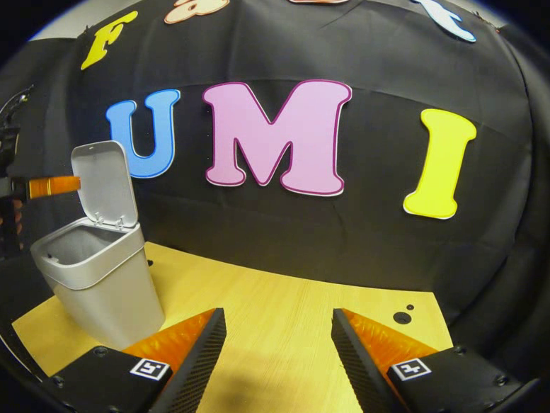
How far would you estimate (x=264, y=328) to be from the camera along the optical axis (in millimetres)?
458

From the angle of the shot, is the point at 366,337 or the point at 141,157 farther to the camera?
the point at 141,157

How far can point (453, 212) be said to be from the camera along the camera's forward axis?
1.426 feet

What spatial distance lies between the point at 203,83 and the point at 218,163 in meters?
0.251

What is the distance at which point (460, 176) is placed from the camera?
15.63 inches

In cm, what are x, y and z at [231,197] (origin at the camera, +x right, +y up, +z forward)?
(-11.8, 2.7, 60.2)

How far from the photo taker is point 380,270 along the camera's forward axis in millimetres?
571

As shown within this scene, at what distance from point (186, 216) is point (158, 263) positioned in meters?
0.222

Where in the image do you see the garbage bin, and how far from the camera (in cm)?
(98, 284), 26.0 cm

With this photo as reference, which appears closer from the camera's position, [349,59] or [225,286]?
[349,59]

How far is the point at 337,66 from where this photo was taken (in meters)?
0.394

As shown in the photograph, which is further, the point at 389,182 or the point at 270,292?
the point at 270,292

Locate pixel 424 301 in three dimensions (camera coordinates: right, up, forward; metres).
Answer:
(0.463, -0.318, 0.522)

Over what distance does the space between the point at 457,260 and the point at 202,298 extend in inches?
29.28

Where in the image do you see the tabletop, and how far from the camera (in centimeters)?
(275, 330), 45.2 centimeters

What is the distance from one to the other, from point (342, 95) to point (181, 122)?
411 mm

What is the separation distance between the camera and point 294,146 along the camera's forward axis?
1.609 feet

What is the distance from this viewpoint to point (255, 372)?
327mm

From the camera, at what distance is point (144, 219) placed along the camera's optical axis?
747mm
